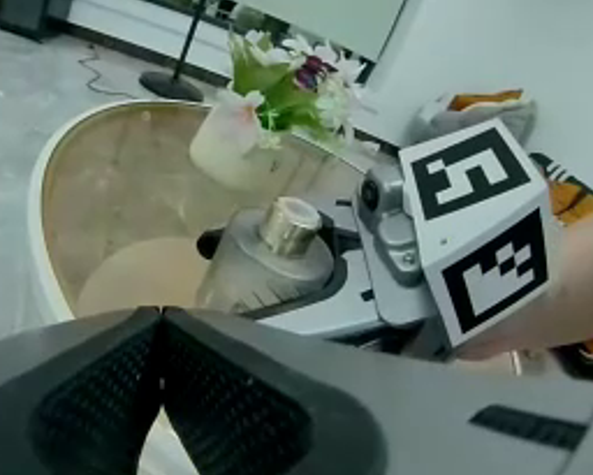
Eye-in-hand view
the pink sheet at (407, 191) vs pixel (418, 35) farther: Not in frame
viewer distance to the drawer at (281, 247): No drawer in view
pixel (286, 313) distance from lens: 19 centimetres
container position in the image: (272, 256)
